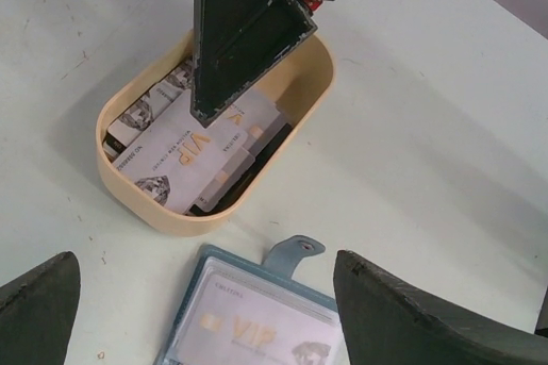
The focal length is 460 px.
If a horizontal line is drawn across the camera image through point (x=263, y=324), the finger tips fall above it.
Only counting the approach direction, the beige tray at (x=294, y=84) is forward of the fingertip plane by 8.6 inches.
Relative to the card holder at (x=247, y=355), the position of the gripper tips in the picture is higher.
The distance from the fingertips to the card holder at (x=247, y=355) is 5.5 inches.
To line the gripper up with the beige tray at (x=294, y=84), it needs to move 2.6 inches right.
